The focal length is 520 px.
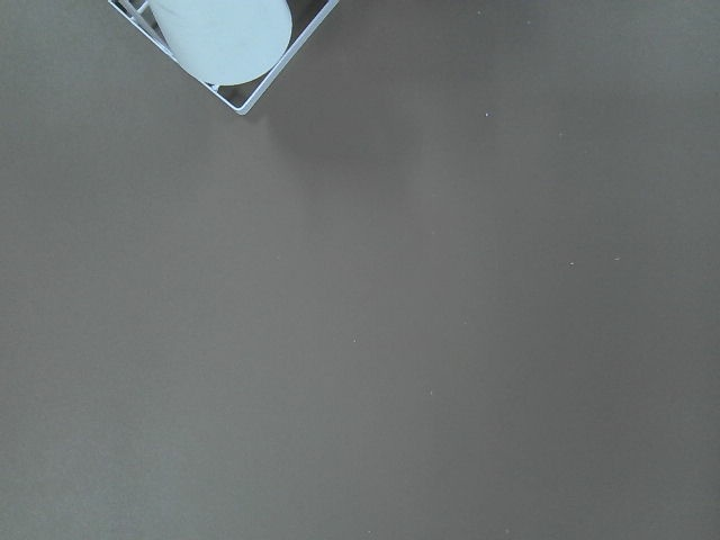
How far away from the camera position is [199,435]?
41.0 cm

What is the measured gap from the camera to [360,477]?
41.5 cm

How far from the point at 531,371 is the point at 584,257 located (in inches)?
3.89

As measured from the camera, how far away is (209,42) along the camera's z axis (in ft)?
0.912

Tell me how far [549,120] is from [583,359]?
0.188 metres

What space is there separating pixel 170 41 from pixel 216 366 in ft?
0.765

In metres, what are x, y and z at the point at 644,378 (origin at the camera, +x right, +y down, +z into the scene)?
(0.225, 0.084, 0.415)

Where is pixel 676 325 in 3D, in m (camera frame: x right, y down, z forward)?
(0.250, 0.042, 0.413)

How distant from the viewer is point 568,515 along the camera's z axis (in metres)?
0.420

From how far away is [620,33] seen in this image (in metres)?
0.399

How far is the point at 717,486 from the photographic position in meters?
0.421

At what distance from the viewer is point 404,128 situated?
0.400m

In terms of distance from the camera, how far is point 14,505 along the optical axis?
41.0 cm

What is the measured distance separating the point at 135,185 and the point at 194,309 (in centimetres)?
10.5

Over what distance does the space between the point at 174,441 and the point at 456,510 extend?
22.9 cm

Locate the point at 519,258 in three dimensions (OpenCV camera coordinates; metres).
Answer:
(0.124, -0.012, 0.408)

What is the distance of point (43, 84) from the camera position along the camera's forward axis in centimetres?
39.2
